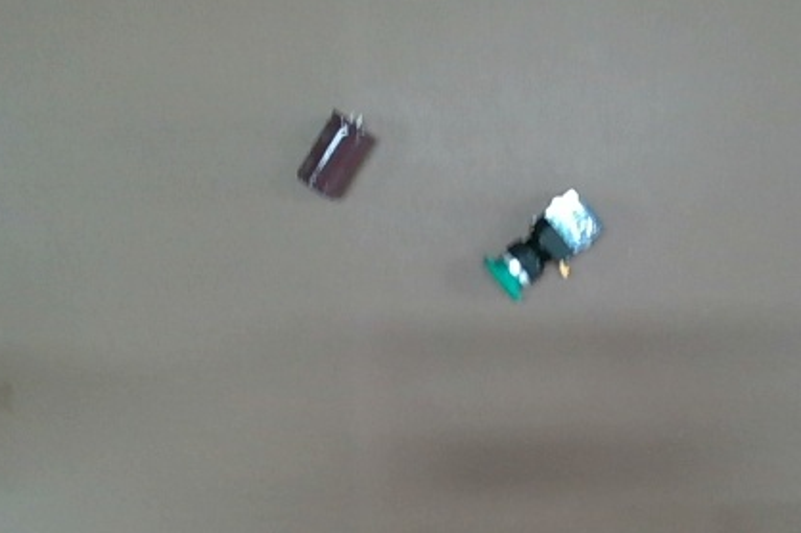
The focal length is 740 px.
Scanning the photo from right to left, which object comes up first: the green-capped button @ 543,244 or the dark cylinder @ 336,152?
The green-capped button
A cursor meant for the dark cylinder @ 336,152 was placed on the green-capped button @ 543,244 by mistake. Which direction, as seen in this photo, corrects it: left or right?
Left
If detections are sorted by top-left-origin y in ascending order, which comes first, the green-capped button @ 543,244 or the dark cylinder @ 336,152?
The dark cylinder
